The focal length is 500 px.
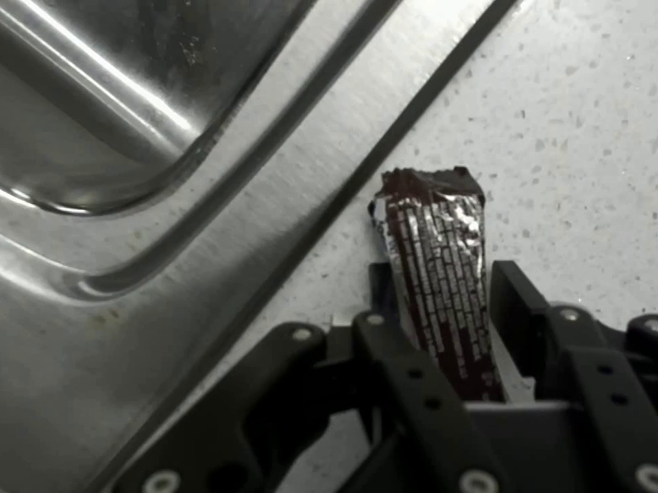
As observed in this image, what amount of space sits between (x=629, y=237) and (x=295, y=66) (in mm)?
130

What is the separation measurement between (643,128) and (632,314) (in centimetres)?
6.6

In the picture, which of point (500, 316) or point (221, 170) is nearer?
point (500, 316)

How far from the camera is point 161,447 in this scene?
3.41 inches

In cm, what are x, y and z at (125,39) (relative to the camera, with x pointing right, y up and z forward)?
(-7.0, 7.2, 17.7)

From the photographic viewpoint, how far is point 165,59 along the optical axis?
0.18 meters

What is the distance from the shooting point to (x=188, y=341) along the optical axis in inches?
7.33

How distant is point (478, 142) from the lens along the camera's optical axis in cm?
16.7

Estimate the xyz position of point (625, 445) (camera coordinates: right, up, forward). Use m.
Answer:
(0.045, -0.030, 0.074)

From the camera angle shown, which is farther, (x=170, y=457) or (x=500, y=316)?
(x=500, y=316)

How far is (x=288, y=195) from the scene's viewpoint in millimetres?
172

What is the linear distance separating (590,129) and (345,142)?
0.08 meters

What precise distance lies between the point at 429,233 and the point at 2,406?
0.17 metres

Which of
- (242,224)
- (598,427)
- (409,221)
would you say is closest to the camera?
(598,427)

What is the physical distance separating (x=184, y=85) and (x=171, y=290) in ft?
0.24

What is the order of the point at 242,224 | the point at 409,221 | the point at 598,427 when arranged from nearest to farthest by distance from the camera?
the point at 598,427 → the point at 409,221 → the point at 242,224

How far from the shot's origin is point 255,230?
0.576 feet

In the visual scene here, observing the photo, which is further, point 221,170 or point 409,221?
point 221,170

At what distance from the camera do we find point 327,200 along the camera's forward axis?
0.564 feet

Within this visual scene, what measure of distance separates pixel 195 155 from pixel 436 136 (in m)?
0.09

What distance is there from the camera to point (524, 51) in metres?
0.16

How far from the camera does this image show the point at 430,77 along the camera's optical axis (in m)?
0.16

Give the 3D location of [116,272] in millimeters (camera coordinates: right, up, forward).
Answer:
(-77, -9, 186)
